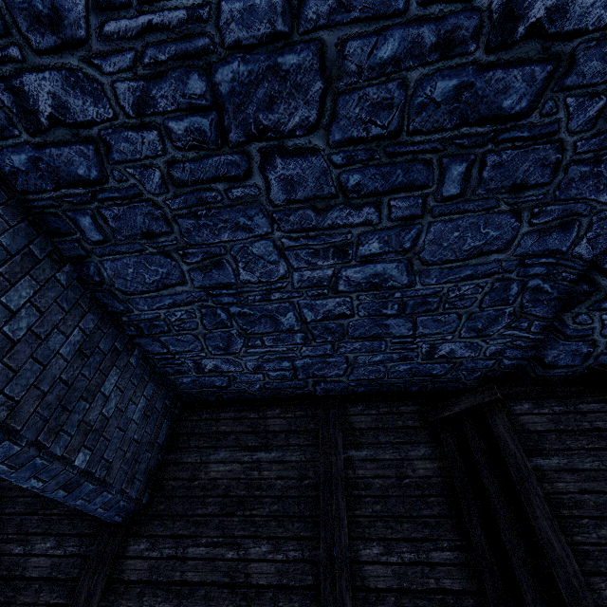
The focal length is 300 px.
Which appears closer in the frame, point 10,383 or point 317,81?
point 317,81

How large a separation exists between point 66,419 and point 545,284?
17.7ft

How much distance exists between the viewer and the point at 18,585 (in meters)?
3.85

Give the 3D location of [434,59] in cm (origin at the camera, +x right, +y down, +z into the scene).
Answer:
(90, -166, 207)

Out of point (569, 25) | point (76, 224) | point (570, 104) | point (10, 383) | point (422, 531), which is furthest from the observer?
point (422, 531)

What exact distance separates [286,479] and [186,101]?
457 centimetres

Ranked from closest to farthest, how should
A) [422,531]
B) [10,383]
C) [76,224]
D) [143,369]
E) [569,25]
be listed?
[569,25], [10,383], [76,224], [422,531], [143,369]

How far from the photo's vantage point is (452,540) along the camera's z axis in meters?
3.62

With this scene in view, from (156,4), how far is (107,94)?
0.71m

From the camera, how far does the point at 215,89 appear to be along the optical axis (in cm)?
223

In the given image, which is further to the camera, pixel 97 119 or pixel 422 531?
pixel 422 531

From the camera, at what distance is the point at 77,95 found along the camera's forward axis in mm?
2281

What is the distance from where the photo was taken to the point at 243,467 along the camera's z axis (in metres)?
4.54

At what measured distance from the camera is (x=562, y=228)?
9.52 ft

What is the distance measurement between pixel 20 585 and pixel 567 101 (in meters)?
7.65

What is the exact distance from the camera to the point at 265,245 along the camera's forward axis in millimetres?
3139

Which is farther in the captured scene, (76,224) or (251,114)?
(76,224)

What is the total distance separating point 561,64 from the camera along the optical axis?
207 cm

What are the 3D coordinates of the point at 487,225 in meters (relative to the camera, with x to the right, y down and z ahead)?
(1.77, -0.75, 2.90)

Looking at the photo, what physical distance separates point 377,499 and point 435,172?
397 cm

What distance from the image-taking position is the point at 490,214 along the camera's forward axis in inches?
111

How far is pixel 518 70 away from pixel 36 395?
4809 millimetres

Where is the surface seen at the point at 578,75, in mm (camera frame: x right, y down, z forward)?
(1903, -1581, 2104)
